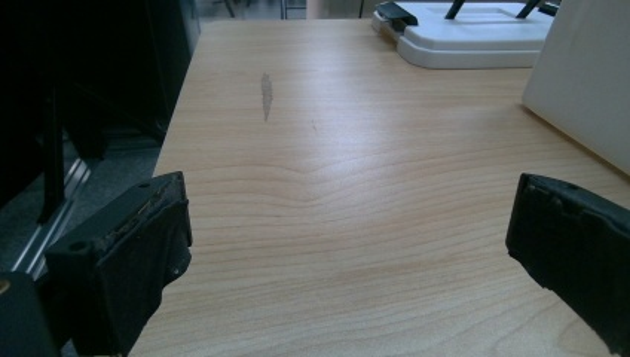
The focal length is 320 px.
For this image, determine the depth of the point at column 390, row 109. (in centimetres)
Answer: Roughly 26.4 cm from the viewpoint.
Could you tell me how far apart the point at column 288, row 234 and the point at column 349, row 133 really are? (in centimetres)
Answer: Best guess: 10.3 cm.
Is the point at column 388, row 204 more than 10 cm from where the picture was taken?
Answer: Yes
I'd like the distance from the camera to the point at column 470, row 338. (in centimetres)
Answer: 12.2 cm or so.
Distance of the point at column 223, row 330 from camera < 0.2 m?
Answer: Yes
